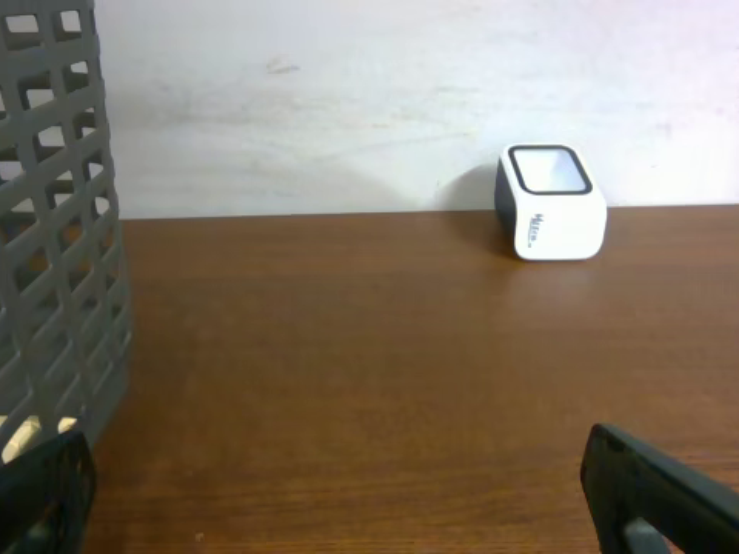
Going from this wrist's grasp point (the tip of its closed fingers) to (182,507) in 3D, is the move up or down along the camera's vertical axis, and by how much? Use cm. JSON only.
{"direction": "down", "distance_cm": 9.4}

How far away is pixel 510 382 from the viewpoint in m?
0.365

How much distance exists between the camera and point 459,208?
642 millimetres

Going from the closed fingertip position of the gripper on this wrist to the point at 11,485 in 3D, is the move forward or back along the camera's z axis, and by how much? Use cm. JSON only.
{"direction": "back", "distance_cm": 2.6}

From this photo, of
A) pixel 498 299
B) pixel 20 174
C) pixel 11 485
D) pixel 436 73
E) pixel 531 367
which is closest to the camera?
pixel 11 485

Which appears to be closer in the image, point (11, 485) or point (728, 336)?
point (11, 485)

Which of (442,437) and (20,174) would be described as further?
(442,437)

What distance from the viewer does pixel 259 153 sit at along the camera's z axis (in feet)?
1.940

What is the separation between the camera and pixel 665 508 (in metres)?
0.075

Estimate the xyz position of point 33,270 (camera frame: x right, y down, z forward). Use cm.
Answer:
(-15.2, -0.3, 21.6)

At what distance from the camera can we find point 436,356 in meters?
0.389

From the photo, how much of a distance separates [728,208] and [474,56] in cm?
38.3

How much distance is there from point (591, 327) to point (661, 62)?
346 mm

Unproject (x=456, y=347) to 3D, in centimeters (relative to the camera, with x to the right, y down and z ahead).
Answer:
(6.8, 5.5, 39.9)

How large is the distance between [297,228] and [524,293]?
26.5 cm

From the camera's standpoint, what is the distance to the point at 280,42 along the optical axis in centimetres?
53.1

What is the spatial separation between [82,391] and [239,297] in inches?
7.99

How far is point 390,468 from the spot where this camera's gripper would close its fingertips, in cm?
21.8

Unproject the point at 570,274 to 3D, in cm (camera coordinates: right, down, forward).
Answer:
(19.5, -0.2, 49.8)

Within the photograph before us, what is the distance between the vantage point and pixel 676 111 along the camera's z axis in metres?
0.600

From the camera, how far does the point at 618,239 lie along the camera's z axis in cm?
56.7

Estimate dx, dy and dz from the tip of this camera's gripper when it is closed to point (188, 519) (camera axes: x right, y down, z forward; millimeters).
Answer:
(-92, 98, 169)

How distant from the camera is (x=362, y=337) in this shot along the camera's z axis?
1.334ft

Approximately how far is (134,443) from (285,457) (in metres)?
0.098

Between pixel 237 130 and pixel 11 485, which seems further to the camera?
pixel 237 130

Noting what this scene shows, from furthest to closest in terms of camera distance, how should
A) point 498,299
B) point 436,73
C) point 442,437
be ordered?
point 436,73 → point 498,299 → point 442,437

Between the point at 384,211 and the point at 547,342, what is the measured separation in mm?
296
